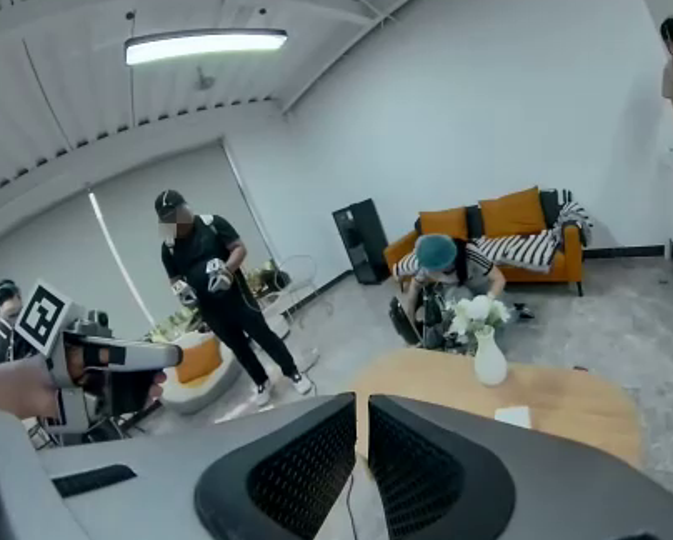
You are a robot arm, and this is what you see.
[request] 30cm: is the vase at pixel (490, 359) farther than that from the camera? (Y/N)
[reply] Y.
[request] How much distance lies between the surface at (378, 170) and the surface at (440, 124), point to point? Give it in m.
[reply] The distance is about 0.901m.
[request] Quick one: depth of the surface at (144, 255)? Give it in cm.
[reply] Depth: 258.7cm.
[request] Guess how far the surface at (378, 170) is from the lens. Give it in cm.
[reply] The camera is 278.0cm from the surface at (378, 170).
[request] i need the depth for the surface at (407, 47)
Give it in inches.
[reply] Close to 73.7in.
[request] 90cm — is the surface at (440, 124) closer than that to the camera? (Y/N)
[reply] N.
